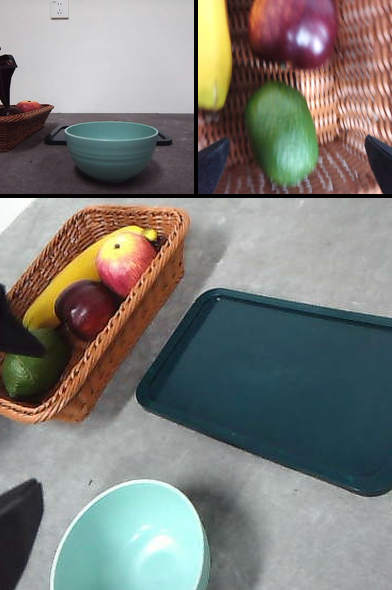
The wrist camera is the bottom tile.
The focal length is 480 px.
Query: what in-plane offset gets the end effector aligned with the red apple located at (125, 260) in the wrist cam view
A: right: 4.0 inches and up: 0.0 inches B: left: 4.0 inches and up: 0.0 inches
Result: B
Query: Looking at the gripper, is the avocado located at (29, 372) off to its left or its right?
A: left B: right
Result: A
Query: fingertips to the dark green tray located at (297, 388) under 20 inches?
A: No B: Yes
Result: B
